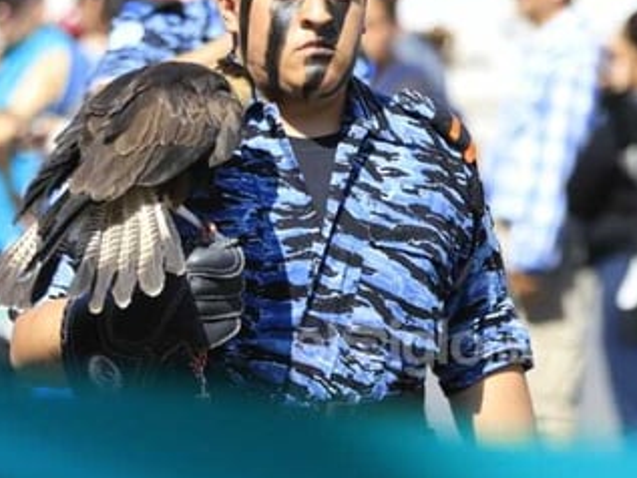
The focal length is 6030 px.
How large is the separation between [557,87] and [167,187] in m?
11.2

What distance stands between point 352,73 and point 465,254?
0.95 feet

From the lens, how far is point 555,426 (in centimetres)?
1880

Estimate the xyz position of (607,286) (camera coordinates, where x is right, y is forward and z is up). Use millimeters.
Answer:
(901, 18788, -147)

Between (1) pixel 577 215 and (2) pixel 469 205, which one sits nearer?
(2) pixel 469 205

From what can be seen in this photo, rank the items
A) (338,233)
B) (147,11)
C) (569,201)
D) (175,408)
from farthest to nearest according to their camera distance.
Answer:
1. (569,201)
2. (147,11)
3. (338,233)
4. (175,408)

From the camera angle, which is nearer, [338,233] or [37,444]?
[37,444]

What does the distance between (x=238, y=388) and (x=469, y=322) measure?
2.28 feet

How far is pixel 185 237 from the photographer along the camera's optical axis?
765 cm

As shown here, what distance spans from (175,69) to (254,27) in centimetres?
34

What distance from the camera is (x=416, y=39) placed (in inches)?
840

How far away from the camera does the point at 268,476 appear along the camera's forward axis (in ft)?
9.37

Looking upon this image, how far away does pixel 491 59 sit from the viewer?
29924 mm

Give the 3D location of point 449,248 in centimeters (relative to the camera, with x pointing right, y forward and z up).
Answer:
(18, 812, -1)

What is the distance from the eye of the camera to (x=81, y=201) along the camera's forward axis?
7854mm

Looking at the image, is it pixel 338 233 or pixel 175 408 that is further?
pixel 338 233

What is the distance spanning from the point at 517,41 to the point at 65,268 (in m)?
13.2

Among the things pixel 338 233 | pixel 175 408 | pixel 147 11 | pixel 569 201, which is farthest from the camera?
pixel 569 201

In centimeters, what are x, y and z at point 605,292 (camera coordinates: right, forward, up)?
(90, 1880, -17)

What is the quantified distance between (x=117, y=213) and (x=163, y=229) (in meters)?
0.14

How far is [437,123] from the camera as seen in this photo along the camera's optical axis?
834cm

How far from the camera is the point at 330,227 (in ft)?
25.9

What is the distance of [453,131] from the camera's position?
27.5 ft
